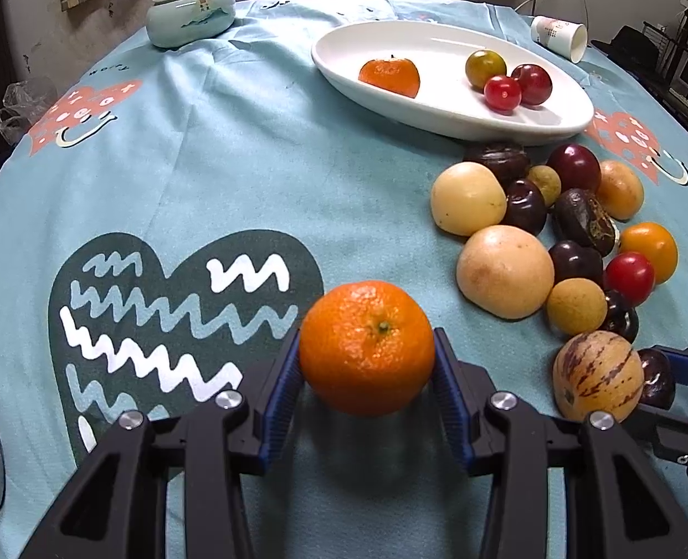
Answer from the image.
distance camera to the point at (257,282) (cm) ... 15.1
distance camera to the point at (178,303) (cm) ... 14.2
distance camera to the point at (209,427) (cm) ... 7.1
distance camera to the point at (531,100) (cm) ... 23.3
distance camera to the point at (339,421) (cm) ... 11.6
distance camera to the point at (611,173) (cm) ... 16.8
